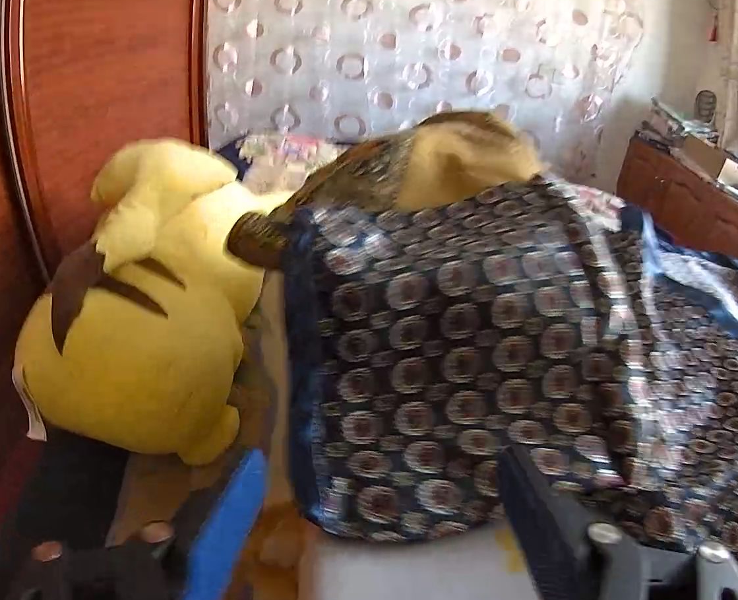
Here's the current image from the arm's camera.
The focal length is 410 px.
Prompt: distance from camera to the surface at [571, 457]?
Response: Approximately 5.4 in

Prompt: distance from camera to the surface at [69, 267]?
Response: Approximately 10.6 in

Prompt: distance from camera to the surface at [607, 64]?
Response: Approximately 59.0 in

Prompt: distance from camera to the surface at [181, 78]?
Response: Approximately 32.7 in

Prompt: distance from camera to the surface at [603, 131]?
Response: Approximately 67.8 in

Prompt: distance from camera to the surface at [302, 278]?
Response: Approximately 6.3 in

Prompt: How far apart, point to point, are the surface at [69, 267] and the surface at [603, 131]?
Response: Approximately 87.0 in

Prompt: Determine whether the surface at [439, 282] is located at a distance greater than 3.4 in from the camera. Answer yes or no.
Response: Yes

